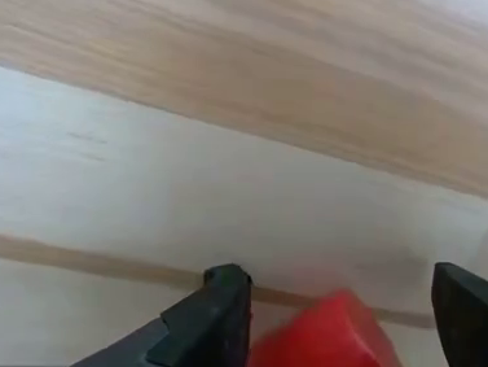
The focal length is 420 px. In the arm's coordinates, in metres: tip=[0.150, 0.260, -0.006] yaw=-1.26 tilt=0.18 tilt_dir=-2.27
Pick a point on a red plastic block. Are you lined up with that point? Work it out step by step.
Red plastic block: pixel (320, 366)
Where the gripper would land: (338, 277)
Offset right in the picture ~ -0.008 m
Offset up in the picture ~ -0.008 m
Picture right, in the arm's axes = (cos(yaw), sin(yaw)) = (cos(-1.26), sin(-1.26)) = (0.306, -0.952)
Picture up, in the arm's axes = (-sin(yaw), cos(yaw)) = (0.952, 0.306)
Move = offset right * picture right + offset up * picture up = -0.008 * (0.306, -0.952) + (-0.008) * (0.952, 0.306) = (-0.010, 0.005) m
New position = tip + move = (0.150, 0.260) + (-0.010, 0.005) = (0.140, 0.265) m
Distance to move = sqrt((-0.010)**2 + 0.005**2) = 0.011 m
Lined up (within 0.02 m)? 0.011 < 0.02, so yes
